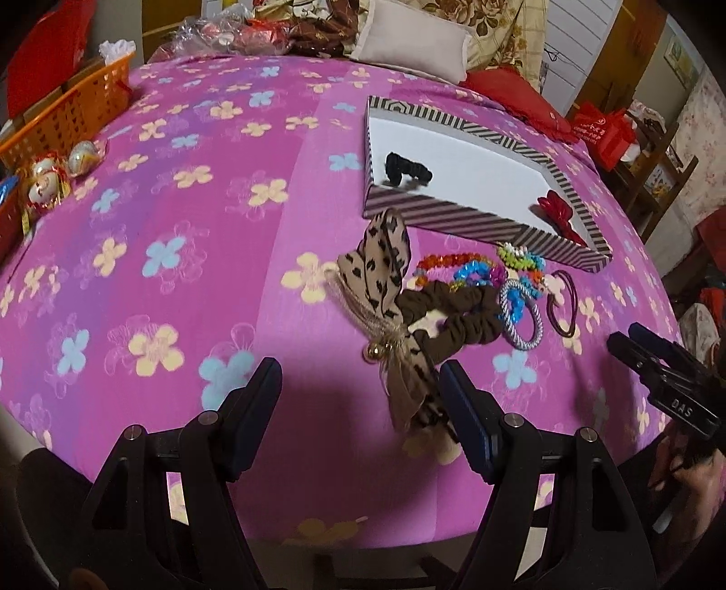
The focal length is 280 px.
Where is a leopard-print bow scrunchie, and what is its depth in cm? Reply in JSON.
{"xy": [366, 281], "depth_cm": 16.9}
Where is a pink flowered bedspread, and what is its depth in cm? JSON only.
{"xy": [180, 267], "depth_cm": 17.6}
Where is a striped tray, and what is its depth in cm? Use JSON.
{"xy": [419, 209], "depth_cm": 21.7}
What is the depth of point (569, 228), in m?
0.278
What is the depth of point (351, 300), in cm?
17.5
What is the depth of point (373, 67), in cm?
51.3
